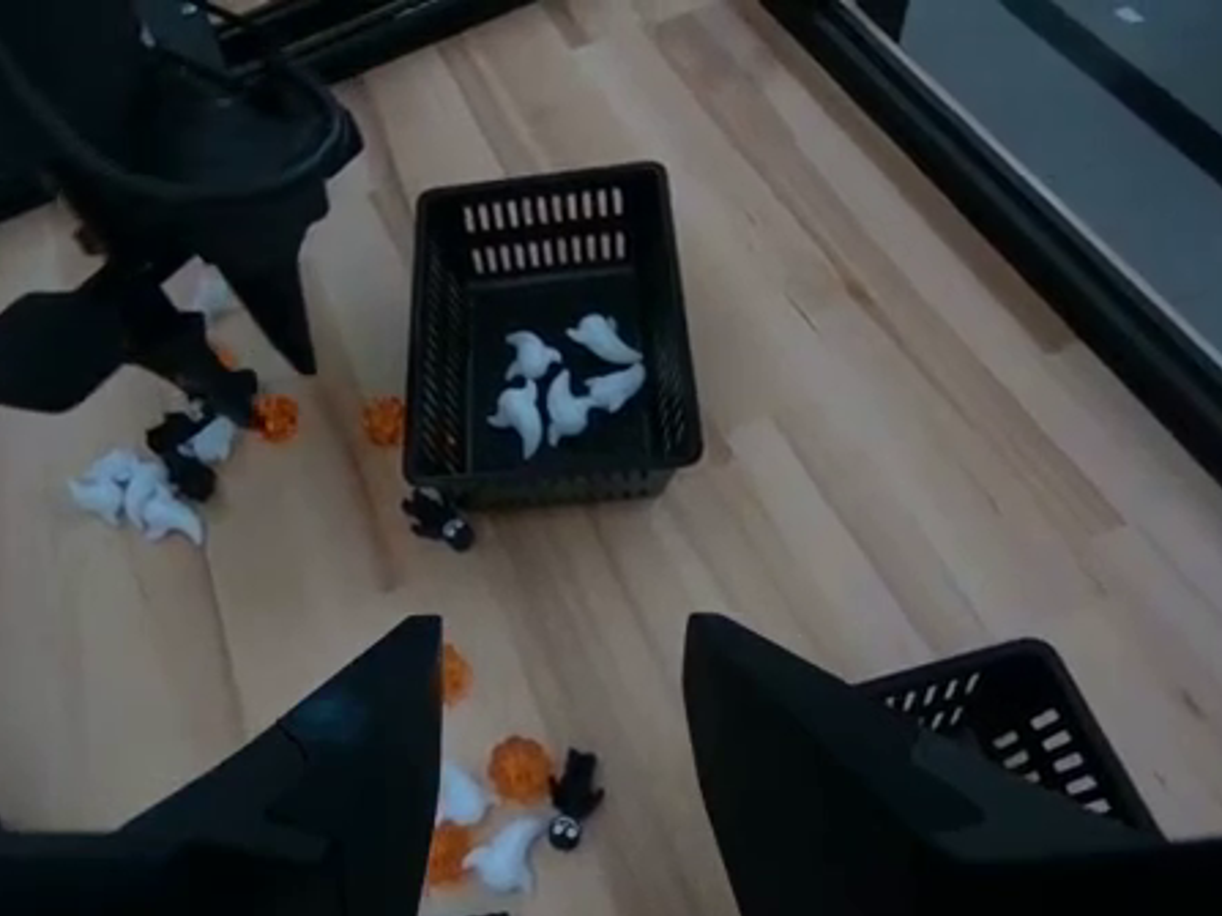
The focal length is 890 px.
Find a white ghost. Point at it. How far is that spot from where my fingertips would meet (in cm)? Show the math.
Where the fingertips would meet: pixel (571, 646), depth ≈ 10.9 cm
White ghost: pixel (501, 857), depth ≈ 31.2 cm
Forward = object depth - fingertip depth = 31.2 - 10.9 = 20.3 cm
Right of the fingertips ≈ -0.5 cm
Down from the fingertips ≈ 10.9 cm
Straight-line distance = √(forward² + right² + down²) = √(20.3² + (-0.5)² + 10.9²) = 23.0 cm
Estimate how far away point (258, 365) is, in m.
0.448
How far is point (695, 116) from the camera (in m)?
0.478
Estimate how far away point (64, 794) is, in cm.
35.9
